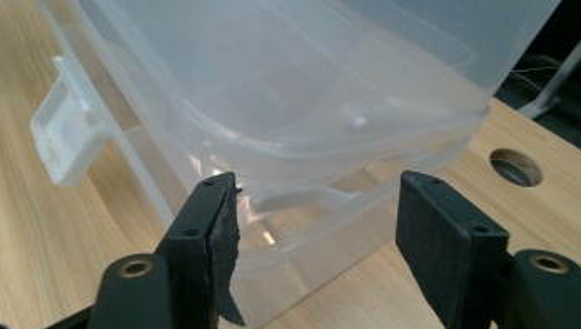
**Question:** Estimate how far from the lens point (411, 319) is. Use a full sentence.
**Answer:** Point (411, 319) has a depth from the camera of 23.8 cm.

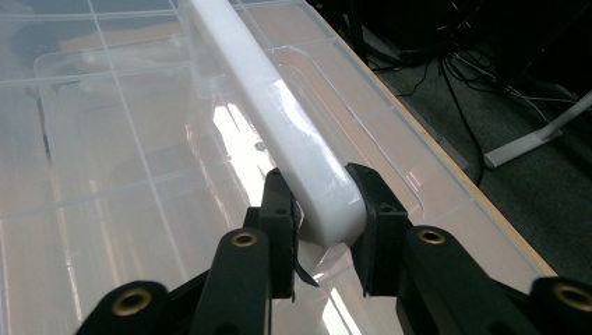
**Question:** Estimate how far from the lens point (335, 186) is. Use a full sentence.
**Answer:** Point (335, 186) has a depth from the camera of 8.9 cm.

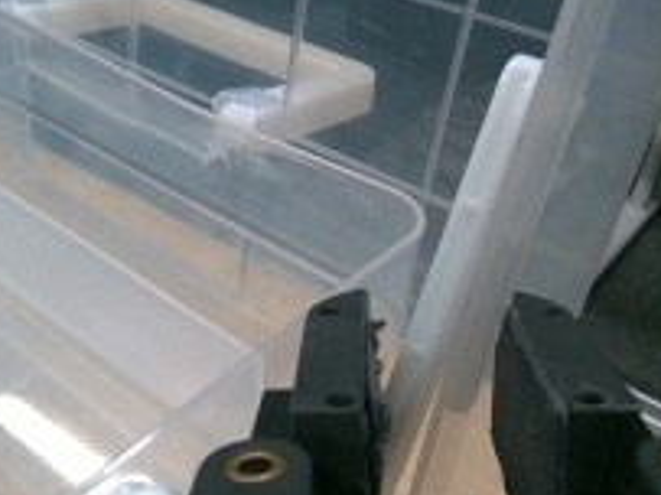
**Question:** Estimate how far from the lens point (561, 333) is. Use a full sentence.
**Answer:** Point (561, 333) has a depth from the camera of 9.2 cm.

